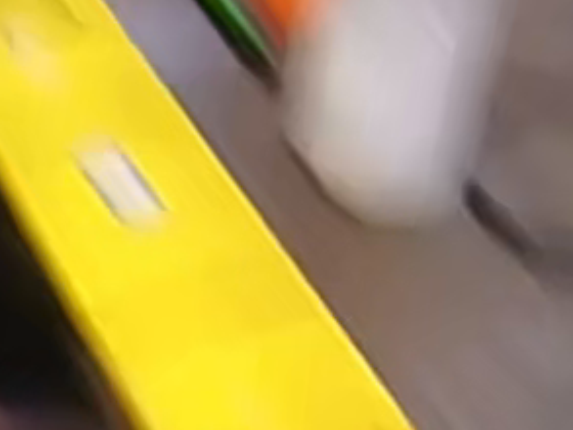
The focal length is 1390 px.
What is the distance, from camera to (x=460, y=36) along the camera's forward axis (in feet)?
1.706

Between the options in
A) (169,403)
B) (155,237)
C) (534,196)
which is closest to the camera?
(169,403)

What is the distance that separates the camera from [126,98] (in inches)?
22.26

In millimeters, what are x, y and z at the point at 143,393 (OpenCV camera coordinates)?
(-47, 59, 457)

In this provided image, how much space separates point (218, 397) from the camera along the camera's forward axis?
1.485ft

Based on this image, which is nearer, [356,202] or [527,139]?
[356,202]

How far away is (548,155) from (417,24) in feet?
0.354

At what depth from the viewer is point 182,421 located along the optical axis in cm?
44.9

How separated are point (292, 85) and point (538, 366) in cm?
14.9

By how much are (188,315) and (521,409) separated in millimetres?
121

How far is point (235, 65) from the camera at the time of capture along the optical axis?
0.632 meters

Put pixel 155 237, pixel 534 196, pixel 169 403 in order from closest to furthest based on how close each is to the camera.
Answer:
1. pixel 169 403
2. pixel 155 237
3. pixel 534 196

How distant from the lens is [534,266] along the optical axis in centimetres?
53.3

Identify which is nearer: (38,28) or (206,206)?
(206,206)

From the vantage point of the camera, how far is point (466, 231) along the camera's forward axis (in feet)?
1.774

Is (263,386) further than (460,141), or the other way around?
(460,141)

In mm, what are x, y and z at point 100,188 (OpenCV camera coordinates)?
(-70, -10, 522)

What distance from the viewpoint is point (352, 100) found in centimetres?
54.2

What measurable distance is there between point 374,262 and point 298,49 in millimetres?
94

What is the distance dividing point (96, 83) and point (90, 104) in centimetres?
1.4

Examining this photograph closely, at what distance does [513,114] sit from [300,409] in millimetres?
222

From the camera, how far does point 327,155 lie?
21.65 inches

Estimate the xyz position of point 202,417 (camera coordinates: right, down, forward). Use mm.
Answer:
(-27, 66, 449)
